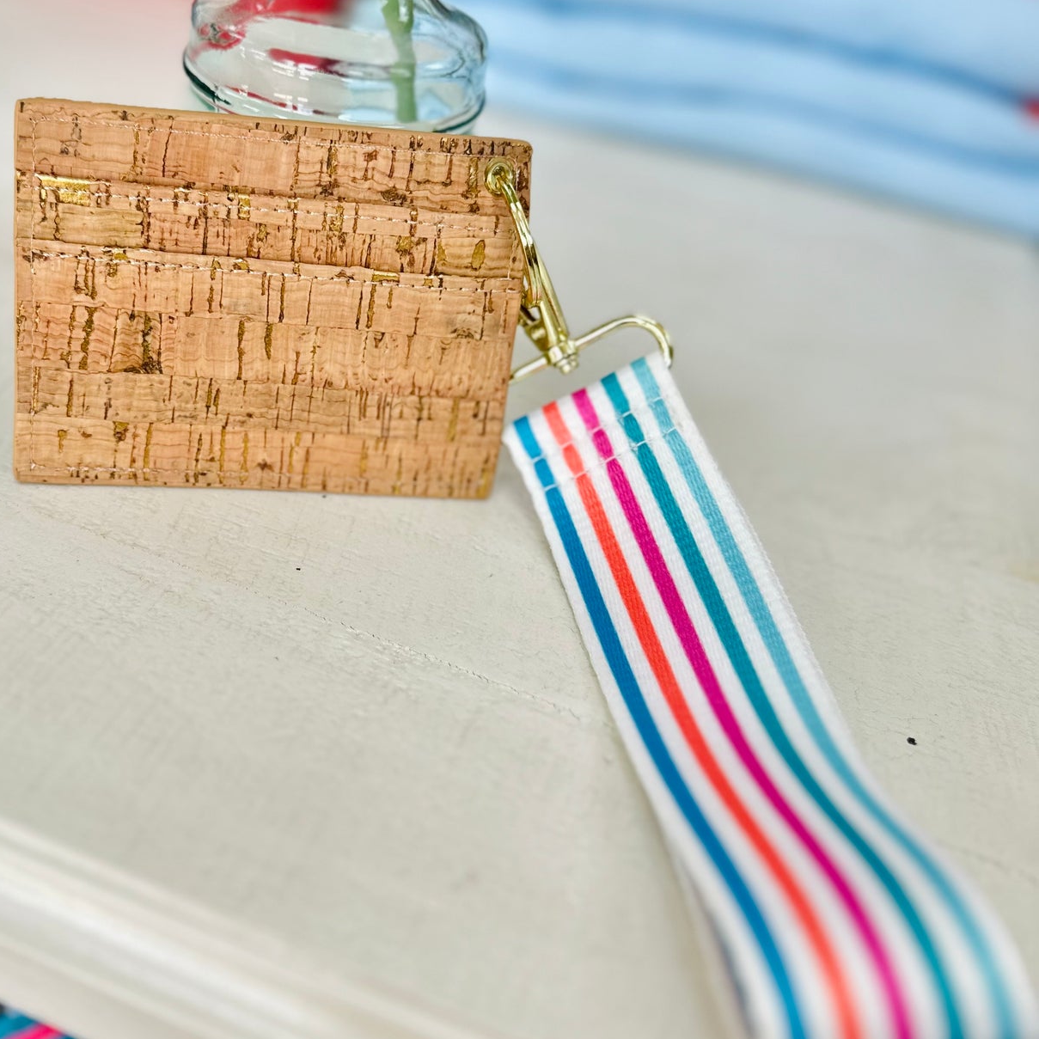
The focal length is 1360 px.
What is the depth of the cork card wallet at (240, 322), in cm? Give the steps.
Edges: (16, 290), (523, 290)
Physical size ≈ 14.3 cm
Size in pixels = 523 - 16 = 507 px
Distance from the camera = focal length * physical size / size in pixels = 1360 * 14.3 / 507 = 38.4 cm
